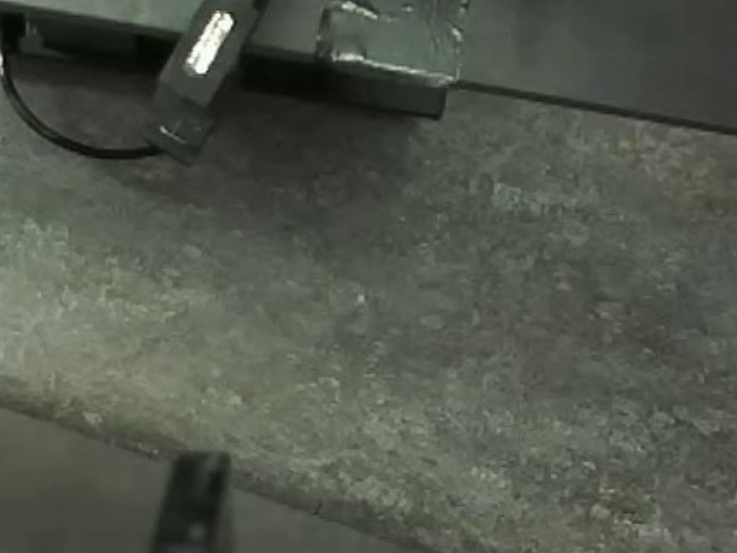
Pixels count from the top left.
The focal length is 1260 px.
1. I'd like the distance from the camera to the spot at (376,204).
About 47 in from the camera.
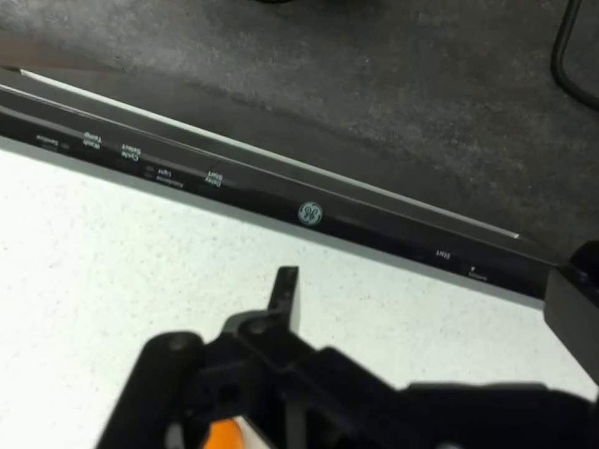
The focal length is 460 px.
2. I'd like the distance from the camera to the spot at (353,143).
About 47 in from the camera.
